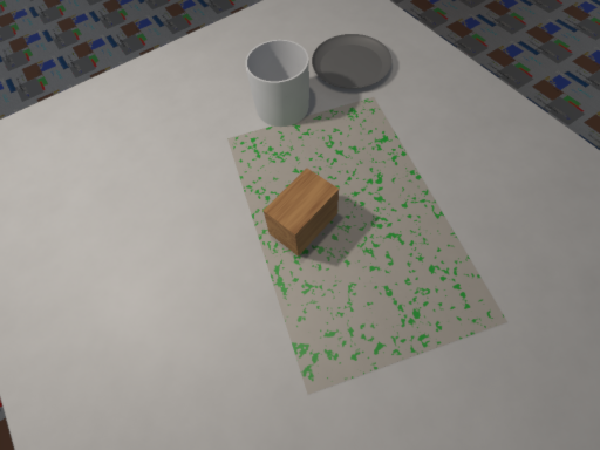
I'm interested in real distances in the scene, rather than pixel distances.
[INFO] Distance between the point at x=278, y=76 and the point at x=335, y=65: 12 centimetres
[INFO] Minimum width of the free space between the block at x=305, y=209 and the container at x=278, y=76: 14 centimetres
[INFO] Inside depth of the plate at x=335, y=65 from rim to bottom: 1 centimetre
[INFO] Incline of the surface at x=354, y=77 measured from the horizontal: 0°
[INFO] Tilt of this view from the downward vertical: 29°
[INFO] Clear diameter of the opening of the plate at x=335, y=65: 14 centimetres
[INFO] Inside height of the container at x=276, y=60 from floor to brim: 9 centimetres
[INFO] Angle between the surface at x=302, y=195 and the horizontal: 0°
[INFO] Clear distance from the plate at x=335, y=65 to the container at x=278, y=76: 4 centimetres
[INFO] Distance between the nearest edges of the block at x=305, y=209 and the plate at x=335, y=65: 21 centimetres
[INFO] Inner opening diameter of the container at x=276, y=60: 9 centimetres
